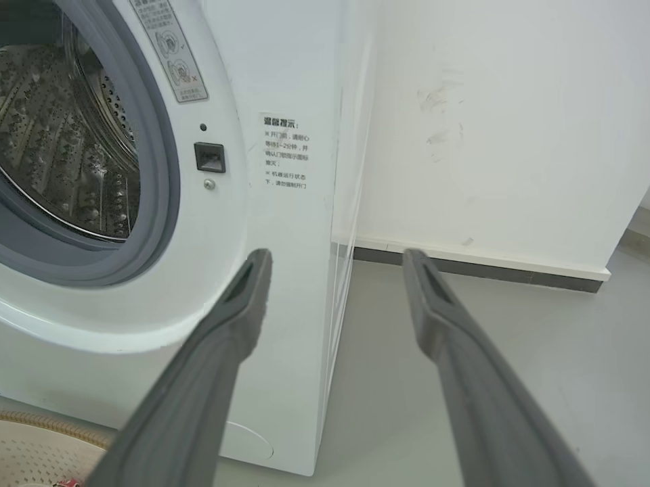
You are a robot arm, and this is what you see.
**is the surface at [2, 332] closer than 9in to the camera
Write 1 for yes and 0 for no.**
0

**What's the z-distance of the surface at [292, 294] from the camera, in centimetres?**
Maybe 29cm.

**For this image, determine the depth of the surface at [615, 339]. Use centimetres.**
It's about 76cm away.

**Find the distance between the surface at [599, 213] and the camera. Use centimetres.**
The surface at [599, 213] sits about 78cm away.

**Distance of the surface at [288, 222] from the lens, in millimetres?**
I'd estimate 256mm.

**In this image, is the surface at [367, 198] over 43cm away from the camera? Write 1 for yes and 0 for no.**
1

